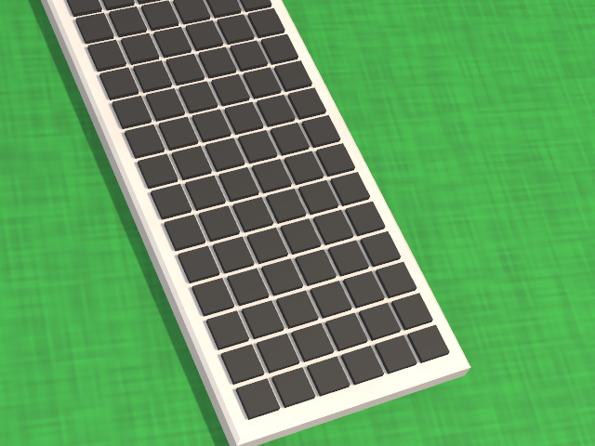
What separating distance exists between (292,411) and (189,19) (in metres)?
0.234

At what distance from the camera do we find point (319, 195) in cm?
71.7

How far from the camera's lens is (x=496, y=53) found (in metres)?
0.820

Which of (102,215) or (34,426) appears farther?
(102,215)

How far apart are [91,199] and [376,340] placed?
16.3 cm

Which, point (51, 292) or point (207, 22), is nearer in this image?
point (51, 292)

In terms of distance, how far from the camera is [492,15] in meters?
0.835

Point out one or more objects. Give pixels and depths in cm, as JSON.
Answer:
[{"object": "keyboard", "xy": [256, 211], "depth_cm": 70.3}]

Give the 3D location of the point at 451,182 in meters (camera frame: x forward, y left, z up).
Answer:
(0.763, -0.086, 0.022)

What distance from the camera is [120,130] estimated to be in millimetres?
713

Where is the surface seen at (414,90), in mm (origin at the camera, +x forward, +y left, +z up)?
(791, -67, 76)

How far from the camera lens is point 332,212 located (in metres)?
0.714

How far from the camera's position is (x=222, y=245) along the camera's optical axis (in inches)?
27.10

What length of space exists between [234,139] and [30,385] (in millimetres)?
172

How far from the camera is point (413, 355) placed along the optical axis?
2.235 ft

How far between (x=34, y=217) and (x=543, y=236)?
277mm

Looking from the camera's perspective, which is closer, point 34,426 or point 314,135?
point 34,426

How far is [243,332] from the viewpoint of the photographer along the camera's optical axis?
66.6 cm
